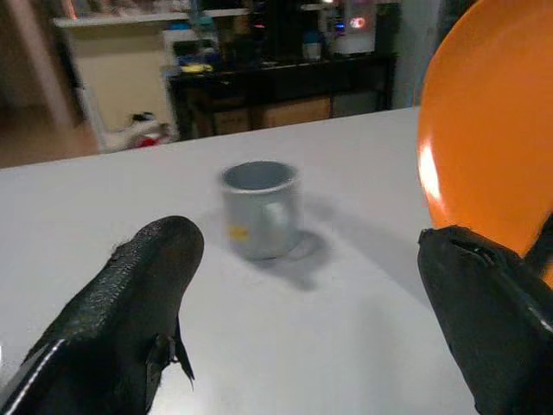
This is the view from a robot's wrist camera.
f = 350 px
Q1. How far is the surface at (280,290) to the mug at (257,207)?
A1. 77 millimetres

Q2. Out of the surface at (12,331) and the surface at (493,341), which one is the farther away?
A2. The surface at (12,331)

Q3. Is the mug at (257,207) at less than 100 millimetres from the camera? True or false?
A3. False

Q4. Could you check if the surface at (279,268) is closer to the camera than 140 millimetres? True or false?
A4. False

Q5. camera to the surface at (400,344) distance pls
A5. 257 millimetres

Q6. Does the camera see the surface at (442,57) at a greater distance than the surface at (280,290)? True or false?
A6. False

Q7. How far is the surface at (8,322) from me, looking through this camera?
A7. 295 millimetres

